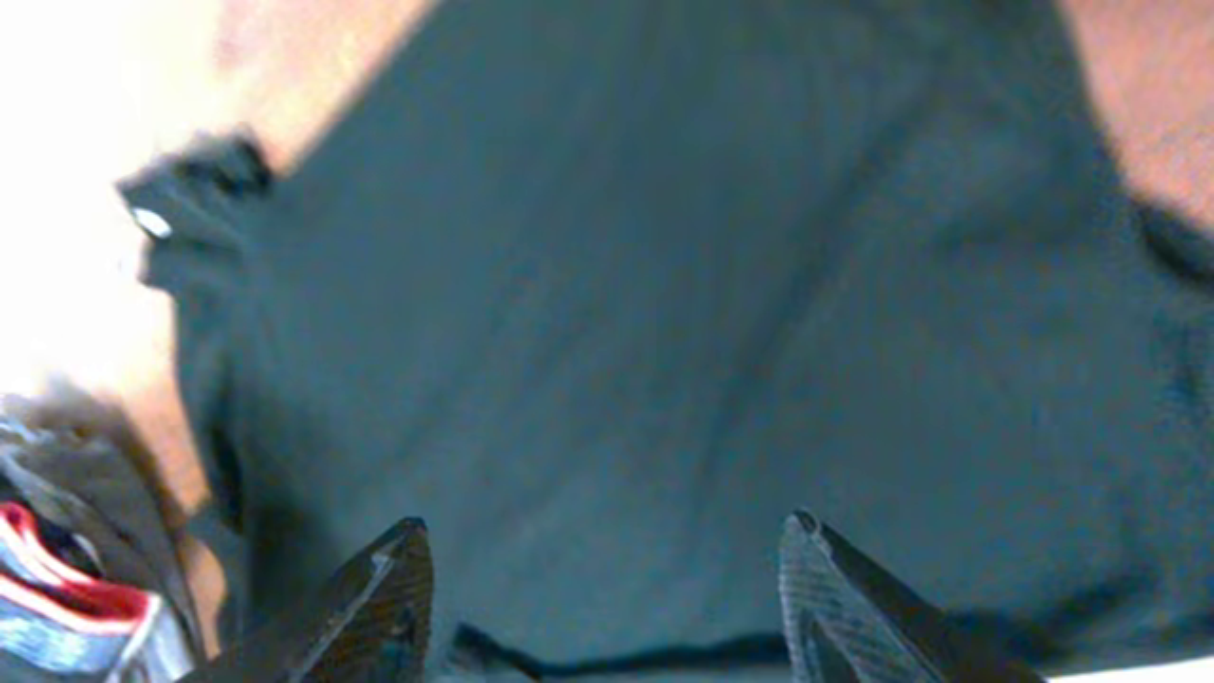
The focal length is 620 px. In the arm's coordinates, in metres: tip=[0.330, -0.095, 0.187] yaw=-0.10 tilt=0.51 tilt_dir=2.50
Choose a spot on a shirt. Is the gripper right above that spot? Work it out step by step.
Shirt: at (645, 325)
Where the gripper would land: (798, 348)
Error right in the image ≈ -0.073 m
Error up in the image ≈ 0.005 m
Image right, in the arm's axes = (cos(yaw), sin(yaw)) = (cos(-0.10), sin(-0.10)) = (0.995, -0.100)
Image up, in the arm's axes = (-sin(yaw), cos(yaw)) = (0.100, 0.995)
Move = error right × image right + error up × image up = -0.073 × (0.995, -0.100) + 0.005 × (0.100, 0.995) = (-0.072, 0.012) m
New position = tip + move = (0.330, -0.095) + (-0.072, 0.012) = (0.258, -0.083) m
Distance to move = √((-0.072)² + 0.012²) = 0.073 m
Lined up (within 0.02 m)? 0.073 ≥ 0.02, so no
